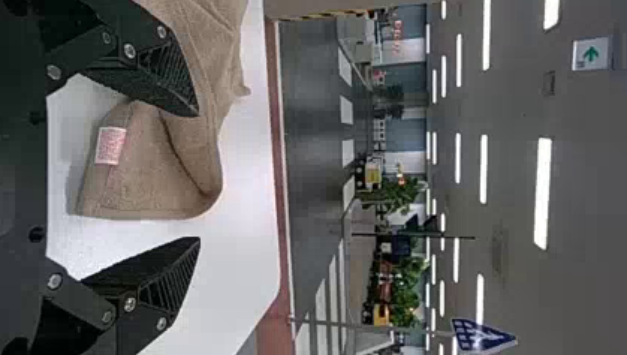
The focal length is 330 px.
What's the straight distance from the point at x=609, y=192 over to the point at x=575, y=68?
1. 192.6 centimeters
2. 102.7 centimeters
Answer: 2
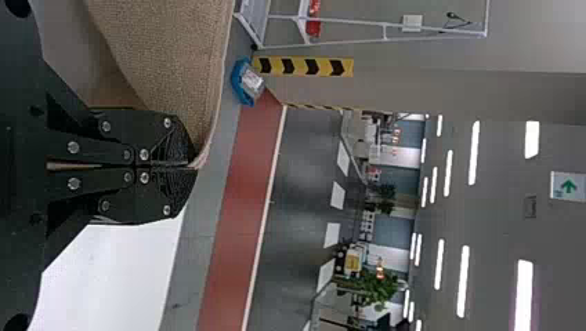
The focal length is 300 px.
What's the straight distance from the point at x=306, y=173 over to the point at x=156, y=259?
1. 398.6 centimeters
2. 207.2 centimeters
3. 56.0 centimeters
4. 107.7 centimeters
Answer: 1
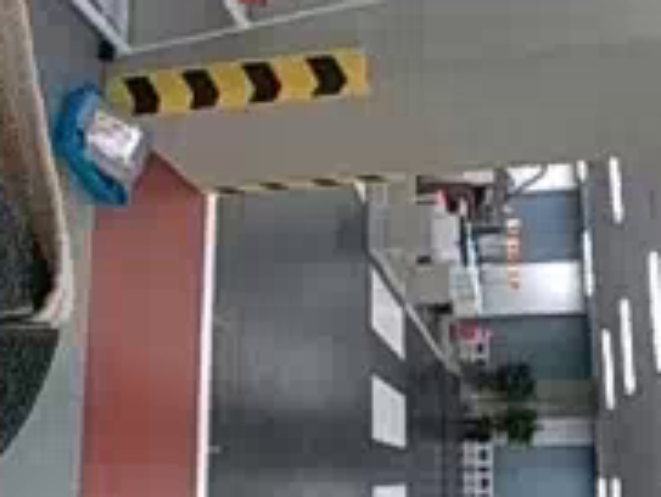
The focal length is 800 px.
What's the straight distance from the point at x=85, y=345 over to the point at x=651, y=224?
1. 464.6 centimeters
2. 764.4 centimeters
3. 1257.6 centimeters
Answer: 2
